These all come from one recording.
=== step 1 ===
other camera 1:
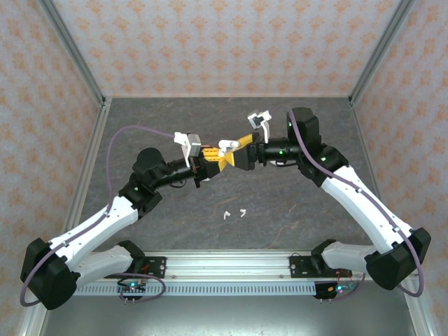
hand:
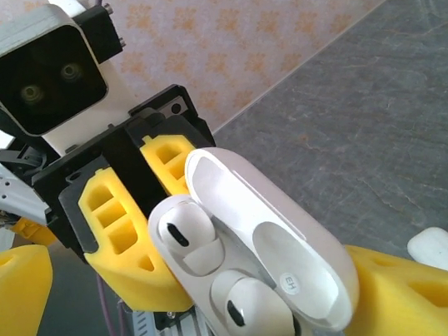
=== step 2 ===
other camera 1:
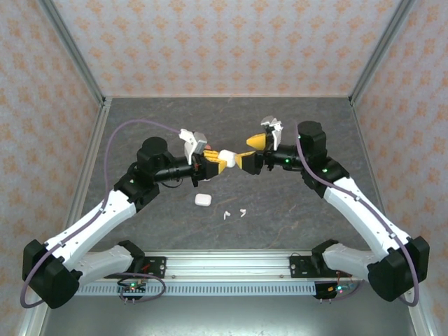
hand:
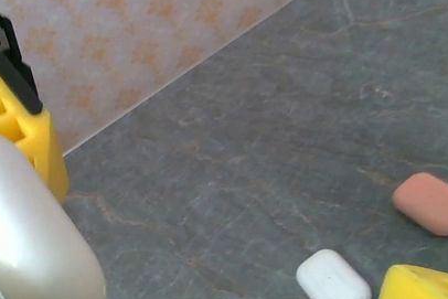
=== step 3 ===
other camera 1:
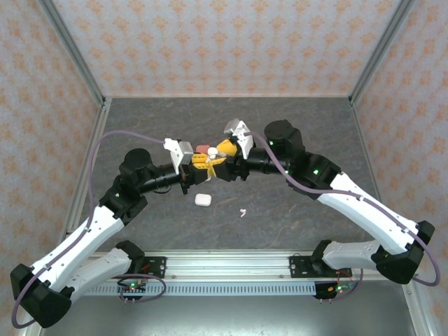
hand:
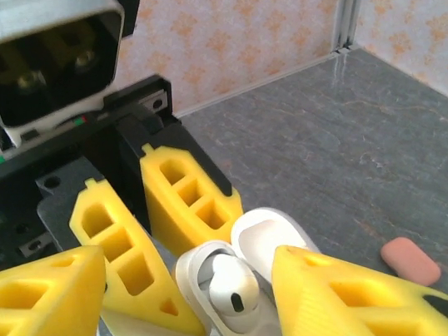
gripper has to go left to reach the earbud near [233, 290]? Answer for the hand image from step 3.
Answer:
No
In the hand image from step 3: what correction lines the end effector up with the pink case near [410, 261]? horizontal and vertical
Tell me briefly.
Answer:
27.1 cm right and 23.7 cm down, then it's aligned.
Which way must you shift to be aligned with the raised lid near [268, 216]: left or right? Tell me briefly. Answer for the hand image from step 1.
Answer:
Right, I think.
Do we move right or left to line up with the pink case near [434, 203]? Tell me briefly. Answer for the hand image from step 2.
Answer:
It's right for the pink case near [434, 203].
